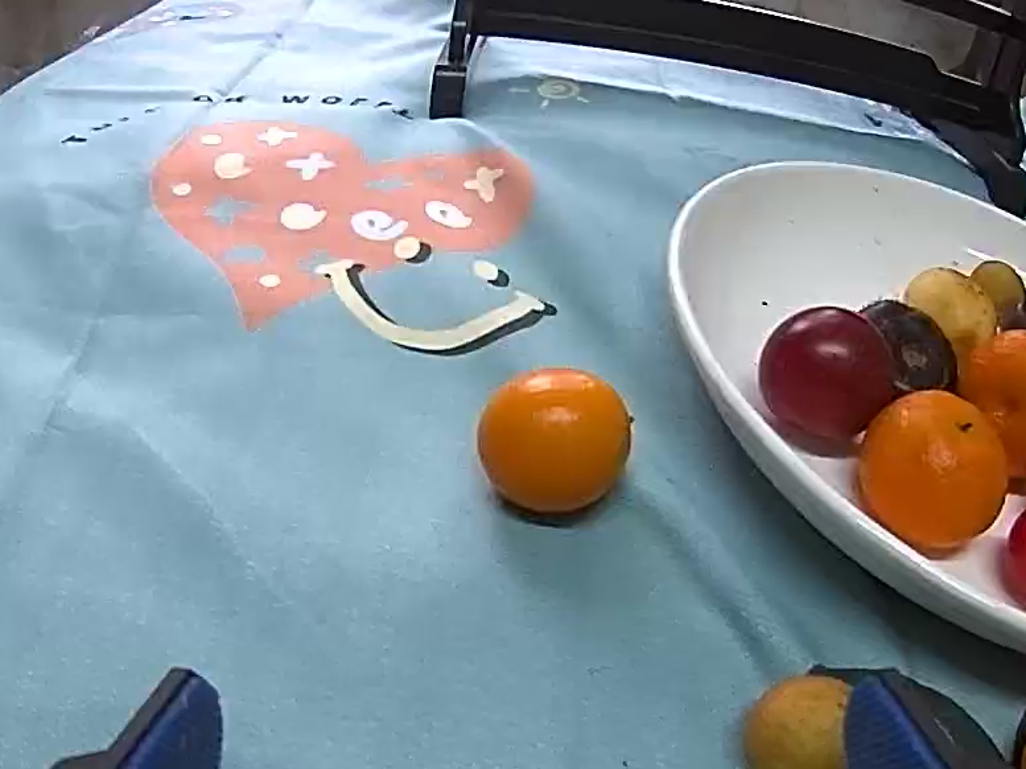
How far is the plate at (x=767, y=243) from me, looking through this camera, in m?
0.305 m.
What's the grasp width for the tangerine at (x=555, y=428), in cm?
3.8 cm.
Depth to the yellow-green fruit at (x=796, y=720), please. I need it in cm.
15.6 cm.
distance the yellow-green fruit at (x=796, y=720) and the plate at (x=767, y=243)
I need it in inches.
8.1 in.
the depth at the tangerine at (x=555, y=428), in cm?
19.8 cm.
